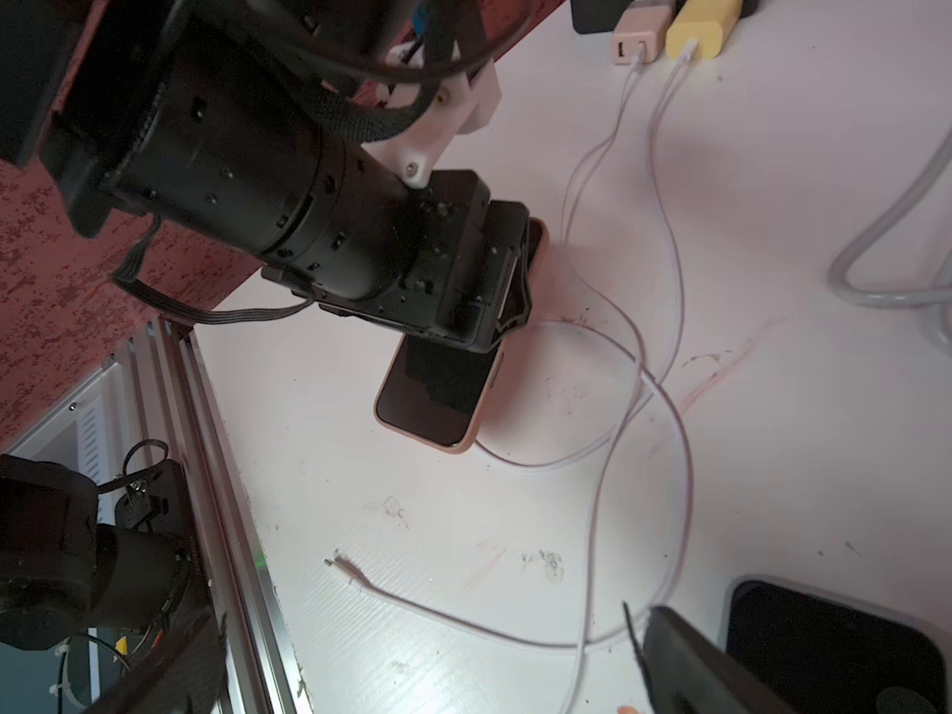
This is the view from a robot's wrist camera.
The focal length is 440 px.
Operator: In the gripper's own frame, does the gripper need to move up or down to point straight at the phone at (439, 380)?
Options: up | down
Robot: down
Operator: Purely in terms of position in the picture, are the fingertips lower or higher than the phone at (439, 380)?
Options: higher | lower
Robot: lower
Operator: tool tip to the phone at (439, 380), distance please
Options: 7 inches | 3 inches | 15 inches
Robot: 7 inches
